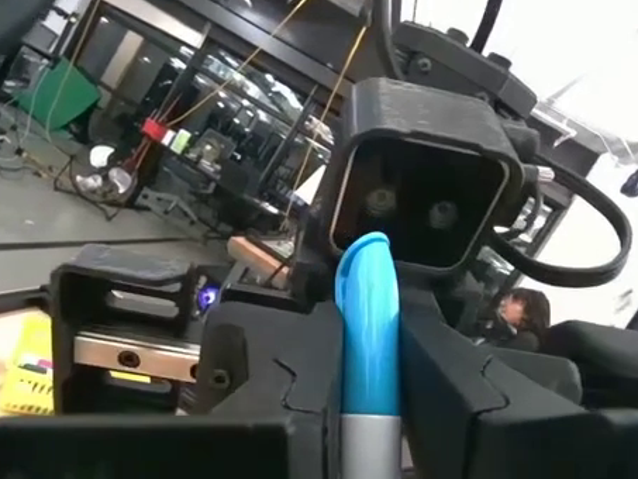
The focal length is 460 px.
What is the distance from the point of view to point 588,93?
4026mm

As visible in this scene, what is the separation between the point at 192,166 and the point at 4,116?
6.426 feet

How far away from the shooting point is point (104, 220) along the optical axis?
157.22 inches

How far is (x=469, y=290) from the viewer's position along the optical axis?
150 millimetres

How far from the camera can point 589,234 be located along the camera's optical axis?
421.1cm

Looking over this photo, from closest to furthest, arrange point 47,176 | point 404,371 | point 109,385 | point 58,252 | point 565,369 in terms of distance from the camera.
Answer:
point 404,371 < point 565,369 < point 109,385 < point 58,252 < point 47,176

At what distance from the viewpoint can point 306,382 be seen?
0.219 ft

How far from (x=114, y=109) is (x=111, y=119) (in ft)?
0.35

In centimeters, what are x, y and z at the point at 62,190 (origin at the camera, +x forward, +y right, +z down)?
(406.9, -227.0, -43.0)

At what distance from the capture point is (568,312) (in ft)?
13.21

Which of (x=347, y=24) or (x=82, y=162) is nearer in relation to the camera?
(x=82, y=162)

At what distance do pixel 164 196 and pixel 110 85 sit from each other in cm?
136.0

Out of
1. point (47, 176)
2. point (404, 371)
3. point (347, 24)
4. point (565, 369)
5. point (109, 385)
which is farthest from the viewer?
point (347, 24)

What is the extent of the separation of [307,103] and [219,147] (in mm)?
975

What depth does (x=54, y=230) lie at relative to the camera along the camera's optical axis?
10.665 ft

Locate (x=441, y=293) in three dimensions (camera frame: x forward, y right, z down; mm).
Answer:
(148, 40, 18)

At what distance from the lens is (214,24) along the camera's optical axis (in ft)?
15.60

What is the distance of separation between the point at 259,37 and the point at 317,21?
0.61 meters

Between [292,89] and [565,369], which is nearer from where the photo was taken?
[565,369]

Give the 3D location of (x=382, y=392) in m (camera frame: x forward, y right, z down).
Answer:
(0.086, 0.012, 0.029)

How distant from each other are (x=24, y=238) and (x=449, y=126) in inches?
131.58

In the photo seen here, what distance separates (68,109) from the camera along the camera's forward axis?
4820 millimetres

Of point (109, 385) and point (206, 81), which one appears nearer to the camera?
point (109, 385)
